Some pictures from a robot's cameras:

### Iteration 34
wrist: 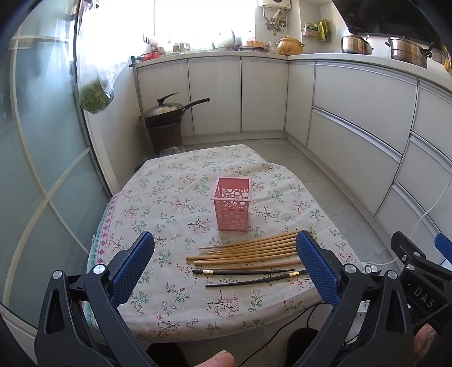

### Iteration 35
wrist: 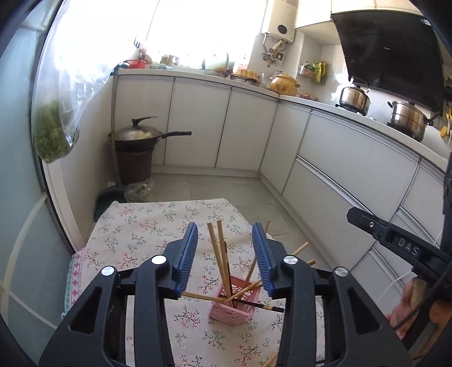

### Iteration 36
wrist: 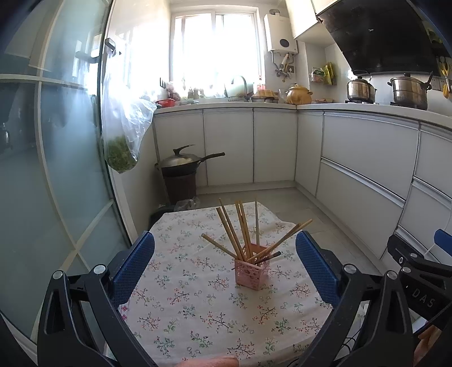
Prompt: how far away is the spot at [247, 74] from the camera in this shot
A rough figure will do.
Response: Relative to the camera, the spot at [247, 74] sits at a depth of 171 cm.

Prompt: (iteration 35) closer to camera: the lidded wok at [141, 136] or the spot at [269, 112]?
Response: Comparing the lidded wok at [141, 136] and the spot at [269, 112], the smaller distance from the camera belongs to the lidded wok at [141, 136].

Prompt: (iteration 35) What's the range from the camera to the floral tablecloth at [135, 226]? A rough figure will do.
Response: In camera coordinates, the floral tablecloth at [135, 226] has a depth of 47 cm.

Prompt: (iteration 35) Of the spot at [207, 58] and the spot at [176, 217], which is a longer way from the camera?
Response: Of the spot at [207, 58] and the spot at [176, 217], the more distant from the viewpoint is the spot at [207, 58].

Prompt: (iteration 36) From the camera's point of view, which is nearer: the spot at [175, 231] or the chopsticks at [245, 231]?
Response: From the camera's viewpoint, the closer of the spot at [175, 231] and the chopsticks at [245, 231] is the chopsticks at [245, 231].

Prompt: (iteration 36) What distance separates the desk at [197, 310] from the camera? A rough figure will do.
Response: The scene depth at the desk at [197, 310] is 33 cm.

